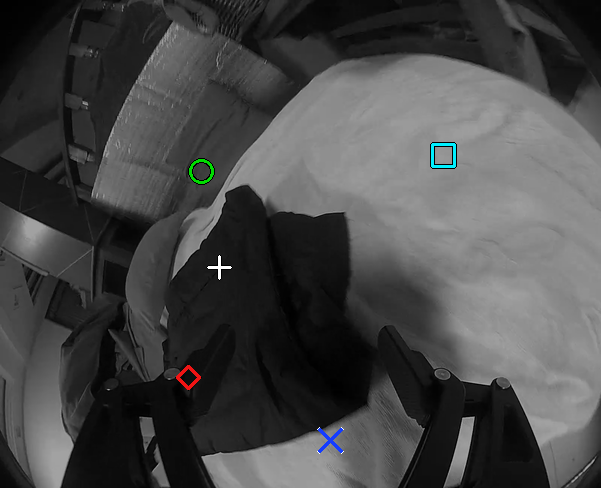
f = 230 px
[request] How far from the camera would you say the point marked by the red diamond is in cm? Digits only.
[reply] 6.9
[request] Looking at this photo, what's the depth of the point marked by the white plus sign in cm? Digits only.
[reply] 30.1
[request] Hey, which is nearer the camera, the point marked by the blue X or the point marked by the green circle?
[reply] point marked by the blue X
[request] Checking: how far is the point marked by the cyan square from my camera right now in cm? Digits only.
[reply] 16.7
